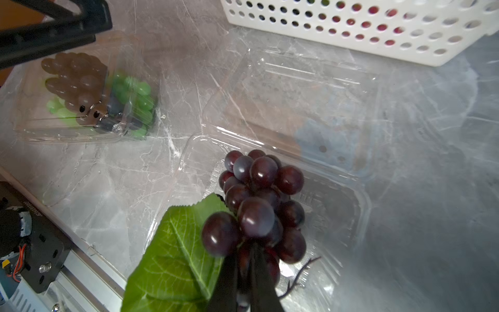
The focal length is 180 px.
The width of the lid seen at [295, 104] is 12.2 centimetres.
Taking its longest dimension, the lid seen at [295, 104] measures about 20.3 centimetres.
